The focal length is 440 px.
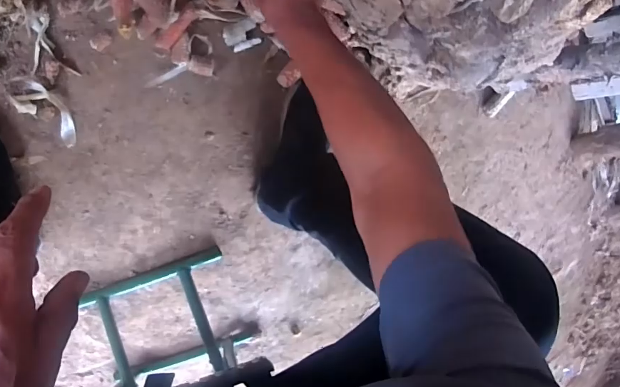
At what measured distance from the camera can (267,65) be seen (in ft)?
2.16

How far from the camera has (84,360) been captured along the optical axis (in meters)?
0.77

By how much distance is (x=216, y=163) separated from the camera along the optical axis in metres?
0.71

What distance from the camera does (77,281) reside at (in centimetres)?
23.5

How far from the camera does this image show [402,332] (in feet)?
0.92

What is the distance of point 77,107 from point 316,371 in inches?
19.81

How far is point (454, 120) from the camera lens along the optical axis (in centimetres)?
88.3

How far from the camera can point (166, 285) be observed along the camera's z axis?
0.76 metres

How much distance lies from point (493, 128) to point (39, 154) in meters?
0.91

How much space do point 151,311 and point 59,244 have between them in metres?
0.22

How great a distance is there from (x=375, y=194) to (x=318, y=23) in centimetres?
23.2

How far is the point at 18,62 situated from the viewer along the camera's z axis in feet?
1.66

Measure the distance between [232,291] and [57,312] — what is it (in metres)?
0.62

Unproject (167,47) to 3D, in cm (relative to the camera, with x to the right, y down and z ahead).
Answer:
(-20.0, -21.0, 57.9)

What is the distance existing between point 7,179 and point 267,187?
15.70 inches

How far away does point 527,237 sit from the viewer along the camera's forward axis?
1.17 metres

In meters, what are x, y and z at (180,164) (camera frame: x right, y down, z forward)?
(-0.205, -0.045, 0.677)

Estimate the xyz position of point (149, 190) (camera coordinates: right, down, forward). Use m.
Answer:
(-0.257, -0.002, 0.675)
